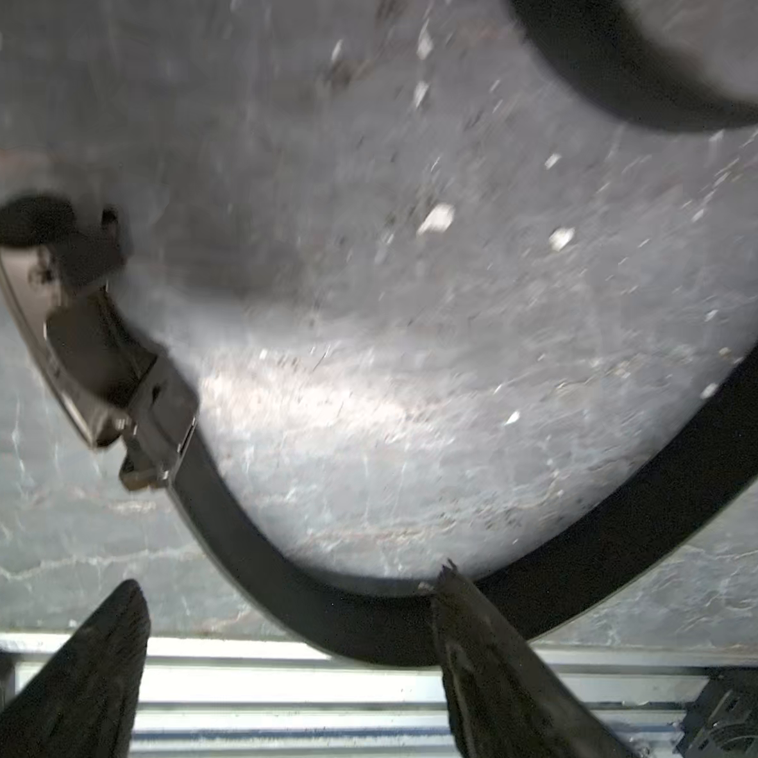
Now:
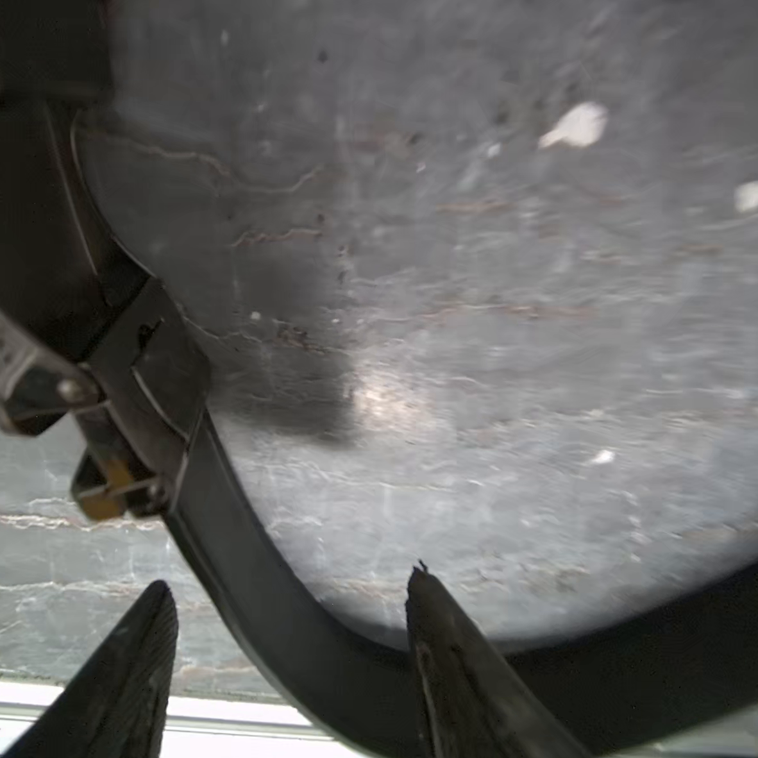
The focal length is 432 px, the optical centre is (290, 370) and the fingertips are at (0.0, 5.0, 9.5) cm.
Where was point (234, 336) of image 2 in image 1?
[251, 368]
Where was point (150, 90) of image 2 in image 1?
[192, 241]
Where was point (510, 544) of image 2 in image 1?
[462, 491]
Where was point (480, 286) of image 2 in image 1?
[400, 317]
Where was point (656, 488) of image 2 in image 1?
[560, 437]
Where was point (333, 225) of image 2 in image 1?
[303, 295]
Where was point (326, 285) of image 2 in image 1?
[304, 330]
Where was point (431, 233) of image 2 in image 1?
[363, 290]
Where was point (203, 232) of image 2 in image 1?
[227, 309]
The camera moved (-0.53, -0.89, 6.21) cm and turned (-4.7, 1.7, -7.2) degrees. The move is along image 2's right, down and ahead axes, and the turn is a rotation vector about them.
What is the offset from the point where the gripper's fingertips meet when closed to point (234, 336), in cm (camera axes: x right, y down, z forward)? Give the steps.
Same point in image 1: (251, 368)
Lens distortion: small
With the camera's turn undone = (251, 368) rotated by (4.7, -1.7, 7.2) degrees = (241, 327)
Disparity in y = 327 - 336 = -9 px, too small to triangulate
Depth ≈ 10.2 cm
Right of the camera = (x - centre x) * depth / focal length = (234 - 290) * 10.2 / 432 = -1.3 cm
Down from the camera = (y - centre y) * depth / focal length = (336 - 370) * 10.2 / 432 = -0.8 cm
Offset = (right, down, depth) - fingertips = (-1.3, -0.8, 10.2) - (0.0, 5.0, 9.5) = (-1.3, -5.8, 0.7) cm
Would the fingertips close on that exact spot? no
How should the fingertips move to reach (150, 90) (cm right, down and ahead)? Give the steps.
Same point in image 1: (192, 241)
Lens distortion: small
With the camera's turn undone = (192, 241) rotated by (4.7, -1.7, 7.2) degrees = (195, 188)
Disparity in y = 188 - 90 = 98 px
Pixels from centre = 188 - 370 = -182 px
Depth = (focal length * move down - pixels from centre * move ahead) / disparity = (432 * (-0.89) - (-182) * 6.21) / 98 = (-384.48 - (-1130.22)) / 98 = 745.74 / 98 = 7.6 cm
Right of the camera ≈ -2.5 cm
Down from the camera ≈ -4.6 cm
Offset = (right, down, depth) - fingertips = (-2.5, -4.6, 7.6) - (0.0, 5.0, 9.5) = (-2.5, -9.6, -1.9) cm
Would the fingertips close on that exact spot? no
